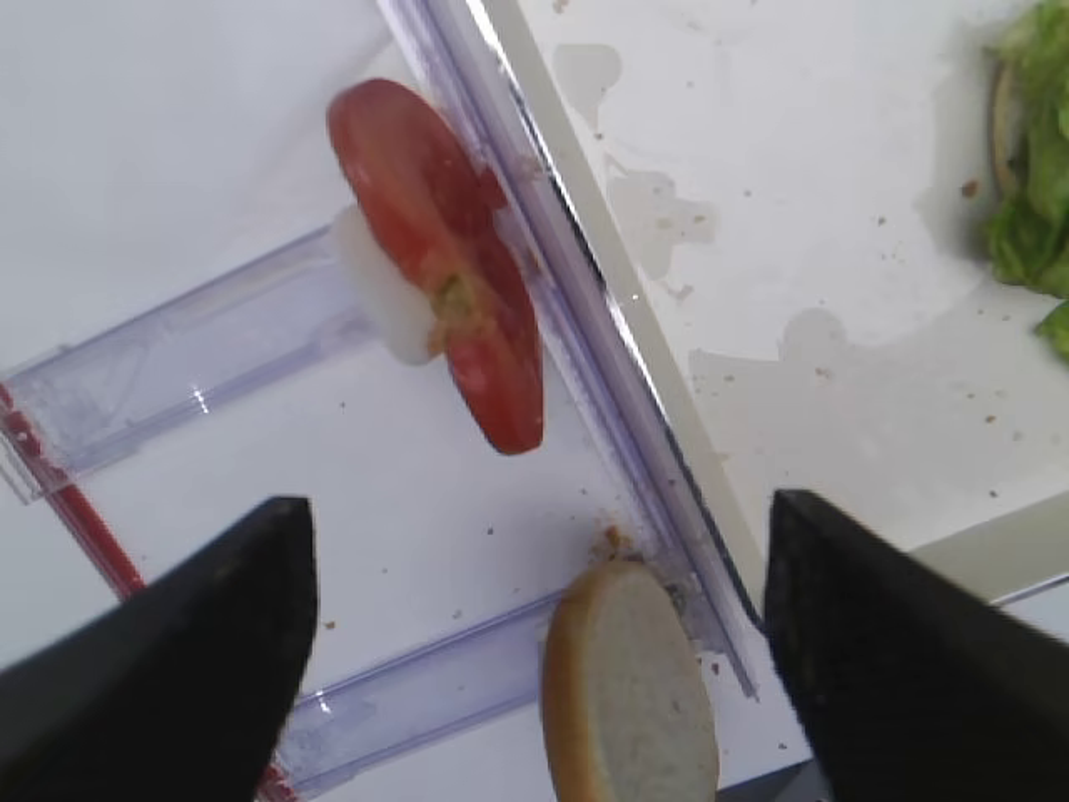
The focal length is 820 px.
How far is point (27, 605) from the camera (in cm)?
27.4
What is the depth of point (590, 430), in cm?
25.2
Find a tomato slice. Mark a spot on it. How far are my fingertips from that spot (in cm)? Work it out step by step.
Where the fingertips would meet: at (543, 550), depth ≈ 12.1 cm
Tomato slice: at (428, 204), depth ≈ 18.1 cm
Forward = object depth − fingertip depth = 18.1 − 12.1 = 6.0 cm
Right of the fingertips ≈ -2.5 cm
Down from the fingertips ≈ -6.3 cm
Distance = √(forward² + right² + down²) = √(6.0² + (-2.5)² + (-6.3)²) = 9.1 cm
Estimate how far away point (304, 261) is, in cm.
23.6
